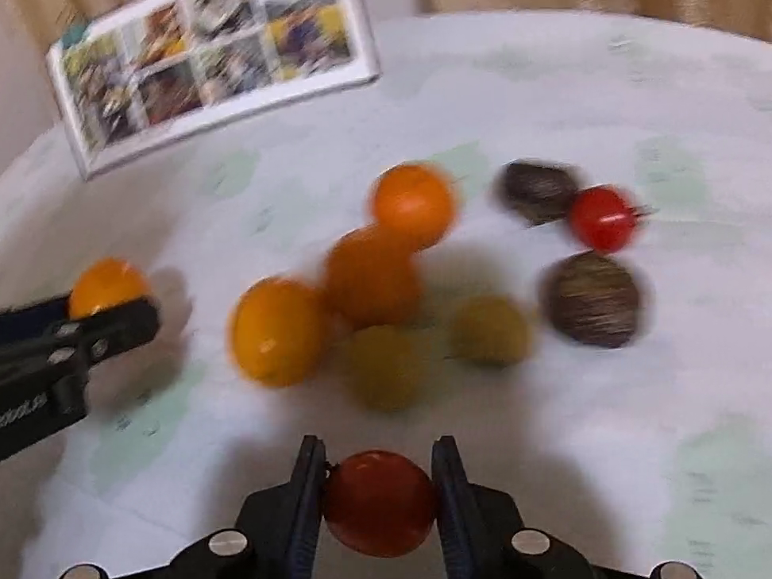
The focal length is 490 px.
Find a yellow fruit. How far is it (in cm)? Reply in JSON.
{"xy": [280, 320], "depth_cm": 16.5}
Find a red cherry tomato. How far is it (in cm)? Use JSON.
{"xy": [377, 503], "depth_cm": 10.4}
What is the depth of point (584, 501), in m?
0.13
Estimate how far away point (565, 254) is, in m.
0.20
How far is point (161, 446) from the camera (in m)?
0.17
